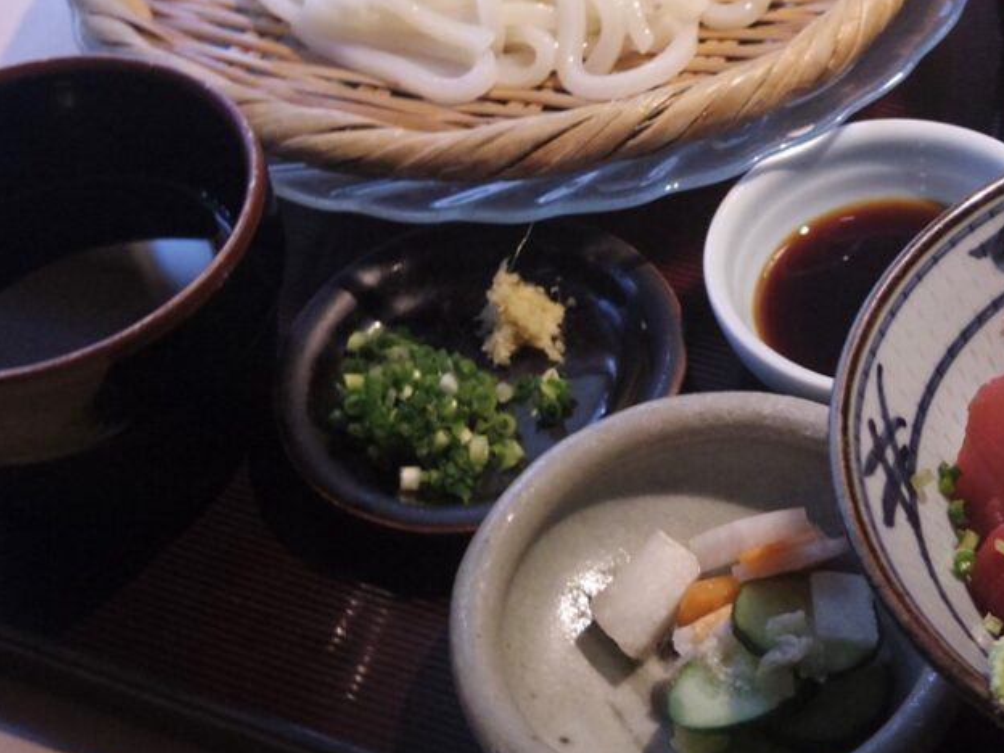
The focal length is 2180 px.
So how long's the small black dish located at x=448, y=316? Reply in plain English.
I'd guess 3.7 inches.
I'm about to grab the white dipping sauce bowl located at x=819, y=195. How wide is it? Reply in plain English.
About 2.8 inches across.
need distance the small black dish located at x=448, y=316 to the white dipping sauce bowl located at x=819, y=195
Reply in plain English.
Straight line: 3.7 inches.
